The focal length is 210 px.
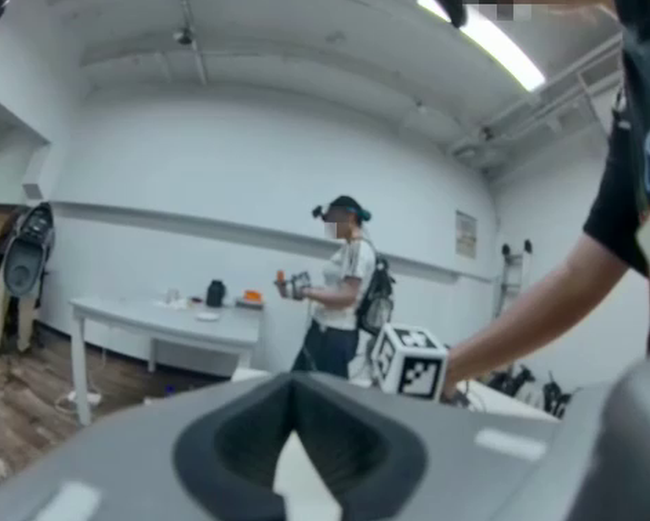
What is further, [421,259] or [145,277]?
[421,259]

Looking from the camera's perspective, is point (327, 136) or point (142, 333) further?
point (327, 136)

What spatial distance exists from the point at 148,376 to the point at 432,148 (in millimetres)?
4089

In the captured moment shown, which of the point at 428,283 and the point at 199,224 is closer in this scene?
the point at 199,224

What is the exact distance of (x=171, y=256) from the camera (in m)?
1.608

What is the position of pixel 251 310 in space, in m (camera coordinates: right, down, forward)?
(-0.612, 0.422, 1.649)

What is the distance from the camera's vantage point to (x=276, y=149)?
6.165 ft

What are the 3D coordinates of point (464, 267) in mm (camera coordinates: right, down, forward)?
(1787, 73, 2477)

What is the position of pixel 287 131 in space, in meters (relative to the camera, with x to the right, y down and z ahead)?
(-0.347, -1.322, 1.928)

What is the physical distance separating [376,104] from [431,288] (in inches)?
87.06

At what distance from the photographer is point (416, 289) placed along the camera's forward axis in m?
2.308

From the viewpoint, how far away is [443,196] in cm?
246.3

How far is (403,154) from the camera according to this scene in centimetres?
233.1

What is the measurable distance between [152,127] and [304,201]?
181.1 centimetres

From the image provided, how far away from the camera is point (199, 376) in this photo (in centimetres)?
156.3

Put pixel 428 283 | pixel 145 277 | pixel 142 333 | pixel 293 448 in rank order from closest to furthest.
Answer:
1. pixel 293 448
2. pixel 142 333
3. pixel 145 277
4. pixel 428 283

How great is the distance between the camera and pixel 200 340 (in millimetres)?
779

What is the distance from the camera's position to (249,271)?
1804 millimetres

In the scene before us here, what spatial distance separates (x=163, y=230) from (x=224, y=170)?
81.2 centimetres

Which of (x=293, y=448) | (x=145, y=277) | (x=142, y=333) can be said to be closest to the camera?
(x=293, y=448)

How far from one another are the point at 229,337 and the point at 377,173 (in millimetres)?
2122

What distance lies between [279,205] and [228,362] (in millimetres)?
1541

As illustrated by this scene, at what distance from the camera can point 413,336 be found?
24.3 cm
